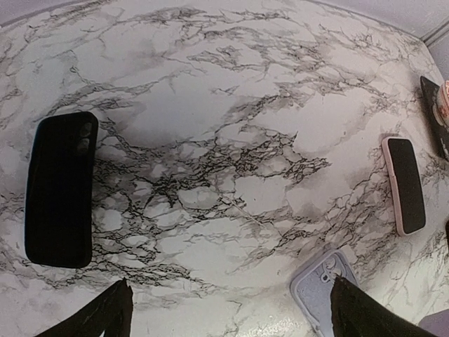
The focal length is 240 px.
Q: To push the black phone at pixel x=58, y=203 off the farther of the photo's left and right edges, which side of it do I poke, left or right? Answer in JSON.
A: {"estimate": "left"}
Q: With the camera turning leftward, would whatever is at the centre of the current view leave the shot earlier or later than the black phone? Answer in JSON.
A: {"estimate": "earlier"}
